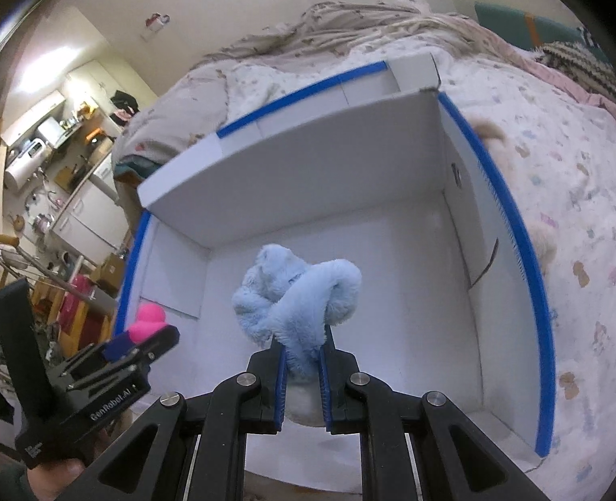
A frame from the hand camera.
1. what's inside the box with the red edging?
the edging is blue, not red, and a fluffy light-blue thing is there
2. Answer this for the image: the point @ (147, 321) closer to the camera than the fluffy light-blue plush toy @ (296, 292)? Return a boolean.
false
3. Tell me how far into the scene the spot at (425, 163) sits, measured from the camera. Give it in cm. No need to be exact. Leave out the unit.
20
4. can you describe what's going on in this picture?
a black gripper is at a fluffy light-blue thing, in front of an open white box with blue edging. the box sits by a bed with patterned bedding, and part of another black device with something pink on it is at the left. a cluttered kitchen area shows in the background.
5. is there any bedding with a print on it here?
yes, there is
